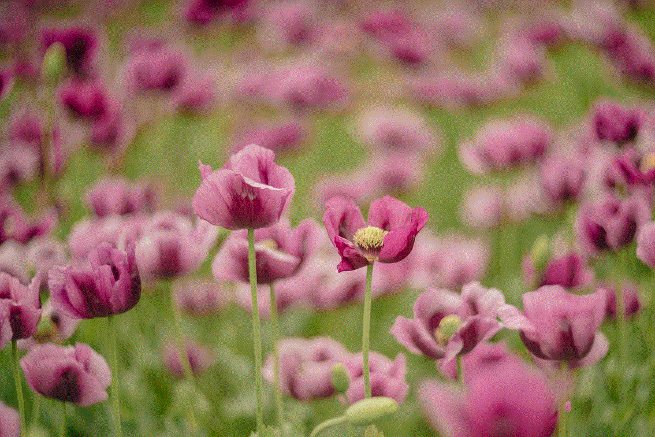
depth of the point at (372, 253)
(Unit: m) 0.616 m
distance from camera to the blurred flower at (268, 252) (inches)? 25.6 in
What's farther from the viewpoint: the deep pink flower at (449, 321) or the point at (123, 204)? the point at (123, 204)
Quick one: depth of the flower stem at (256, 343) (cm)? 61.3 cm
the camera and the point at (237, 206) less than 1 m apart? yes
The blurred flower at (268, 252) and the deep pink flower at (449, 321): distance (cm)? 17.2 cm
